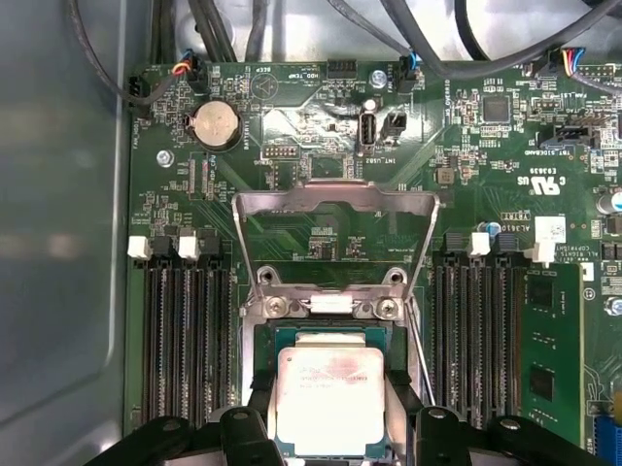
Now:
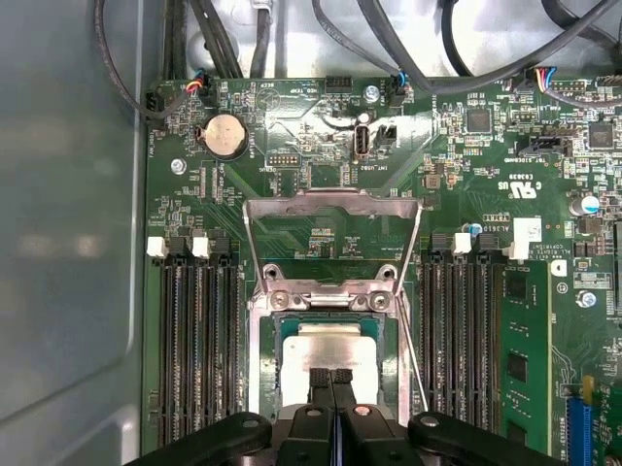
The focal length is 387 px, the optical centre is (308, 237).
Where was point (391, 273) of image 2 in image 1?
[399, 277]
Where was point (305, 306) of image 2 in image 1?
[304, 313]
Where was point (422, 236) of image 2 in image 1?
[434, 236]
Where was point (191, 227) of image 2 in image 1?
[179, 226]
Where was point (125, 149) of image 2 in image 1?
[105, 138]
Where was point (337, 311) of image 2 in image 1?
[340, 318]
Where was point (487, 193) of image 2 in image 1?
[505, 189]
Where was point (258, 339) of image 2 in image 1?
[251, 349]
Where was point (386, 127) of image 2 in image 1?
[394, 115]
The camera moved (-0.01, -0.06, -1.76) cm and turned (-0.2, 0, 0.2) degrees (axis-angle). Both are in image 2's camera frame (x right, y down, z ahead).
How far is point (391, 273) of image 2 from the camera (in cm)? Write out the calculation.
Same point in image 1: (399, 277)
Lens distortion: small
With the camera's turn undone = (399, 277) rotated by (0.2, 0, -0.2) degrees = (399, 275)
Shift in x = 399 - 391 = 8 px, too small to triangulate
Depth ≈ 18.4 cm
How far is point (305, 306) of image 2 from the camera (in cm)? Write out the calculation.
Same point in image 1: (304, 313)
Lens distortion: small
With the camera's turn undone = (304, 313) rotated by (0.2, 0, -0.2) degrees = (304, 312)
Shift in y = 312 - 306 = 6 px, too small to triangulate
Depth ≈ 17.9 cm
